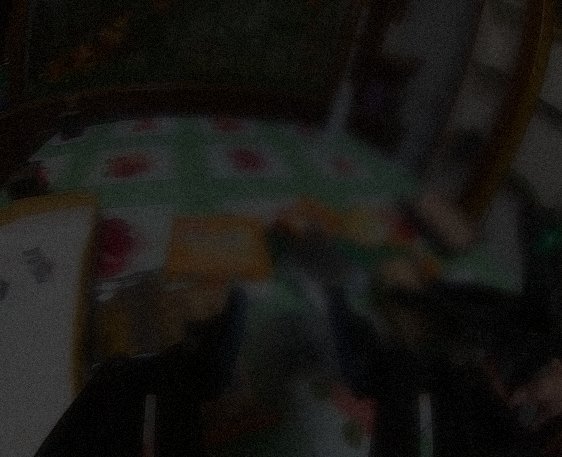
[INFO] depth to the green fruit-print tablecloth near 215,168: 15.5 in
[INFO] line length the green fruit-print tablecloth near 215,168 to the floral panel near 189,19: 42.4 in
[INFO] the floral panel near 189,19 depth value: 33.8 in
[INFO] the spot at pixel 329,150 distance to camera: 23.0 in
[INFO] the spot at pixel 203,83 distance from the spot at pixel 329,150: 34.1 in
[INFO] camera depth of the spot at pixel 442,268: 12.4 in
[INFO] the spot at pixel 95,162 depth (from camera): 13.4 in
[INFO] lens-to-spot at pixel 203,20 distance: 35.2 in
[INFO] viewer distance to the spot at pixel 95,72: 31.4 in
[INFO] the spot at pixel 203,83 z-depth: 41.9 in
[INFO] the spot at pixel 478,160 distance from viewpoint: 39.5 in
